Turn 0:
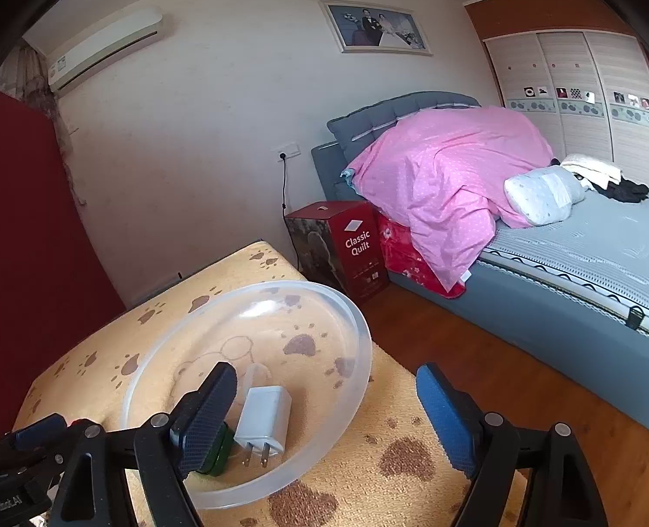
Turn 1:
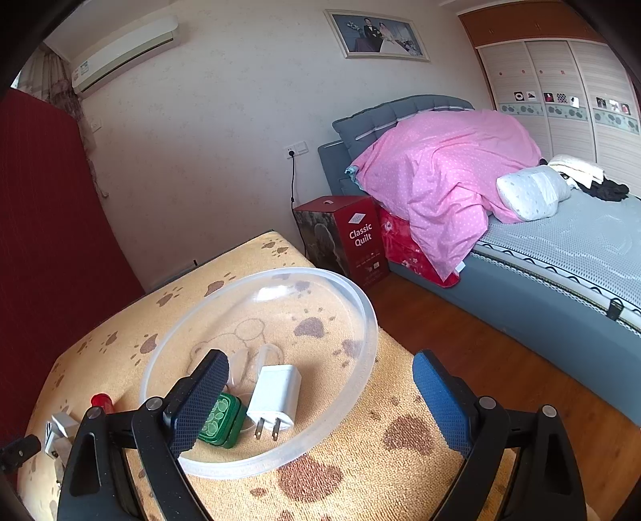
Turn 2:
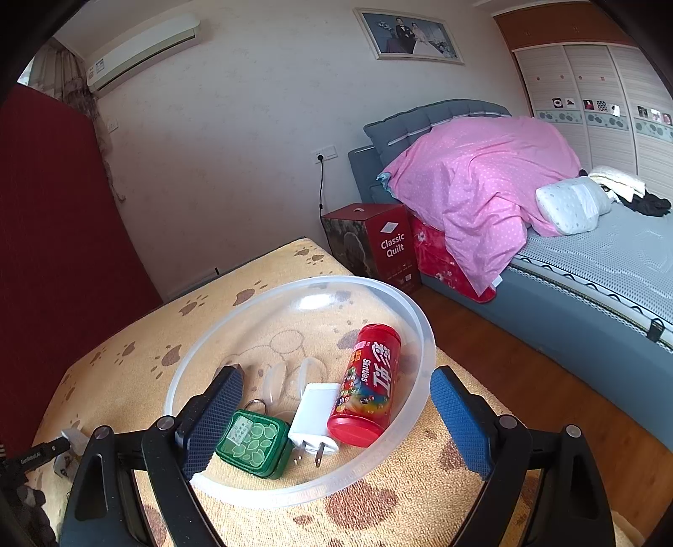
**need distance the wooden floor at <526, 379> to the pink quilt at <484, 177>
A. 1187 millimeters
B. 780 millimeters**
B.

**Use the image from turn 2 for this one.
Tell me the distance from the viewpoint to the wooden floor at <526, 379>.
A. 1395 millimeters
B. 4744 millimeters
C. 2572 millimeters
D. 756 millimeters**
D.

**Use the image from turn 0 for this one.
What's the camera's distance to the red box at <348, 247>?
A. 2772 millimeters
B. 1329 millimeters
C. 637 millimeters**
B.

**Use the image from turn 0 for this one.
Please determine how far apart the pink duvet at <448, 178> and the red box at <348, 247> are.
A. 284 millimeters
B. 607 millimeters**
B.

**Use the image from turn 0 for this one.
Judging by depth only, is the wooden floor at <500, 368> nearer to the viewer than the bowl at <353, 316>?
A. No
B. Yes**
A.

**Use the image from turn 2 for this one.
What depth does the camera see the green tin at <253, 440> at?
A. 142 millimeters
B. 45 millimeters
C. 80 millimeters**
A.

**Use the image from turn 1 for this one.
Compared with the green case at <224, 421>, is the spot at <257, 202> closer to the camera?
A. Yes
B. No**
B.

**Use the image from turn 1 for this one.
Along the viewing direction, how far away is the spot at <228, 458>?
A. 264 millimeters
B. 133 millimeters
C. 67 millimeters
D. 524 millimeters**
B.

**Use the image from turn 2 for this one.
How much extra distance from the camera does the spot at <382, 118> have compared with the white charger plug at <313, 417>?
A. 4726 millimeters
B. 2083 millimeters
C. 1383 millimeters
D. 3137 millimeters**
C.

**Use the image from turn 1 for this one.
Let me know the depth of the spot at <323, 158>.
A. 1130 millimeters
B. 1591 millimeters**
B.

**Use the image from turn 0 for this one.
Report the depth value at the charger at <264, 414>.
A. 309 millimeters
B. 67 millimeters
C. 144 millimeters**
C.

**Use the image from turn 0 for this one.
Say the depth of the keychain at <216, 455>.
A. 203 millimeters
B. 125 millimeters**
B.

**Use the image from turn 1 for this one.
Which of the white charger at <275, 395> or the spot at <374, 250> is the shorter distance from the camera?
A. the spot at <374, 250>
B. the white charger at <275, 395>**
B.

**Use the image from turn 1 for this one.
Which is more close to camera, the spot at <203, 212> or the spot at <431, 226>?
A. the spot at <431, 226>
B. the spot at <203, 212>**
A.

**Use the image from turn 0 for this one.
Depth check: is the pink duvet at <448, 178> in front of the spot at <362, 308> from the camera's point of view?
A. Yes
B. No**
A.

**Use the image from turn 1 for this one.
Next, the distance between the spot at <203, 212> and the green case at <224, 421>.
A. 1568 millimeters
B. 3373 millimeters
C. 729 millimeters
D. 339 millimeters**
A.

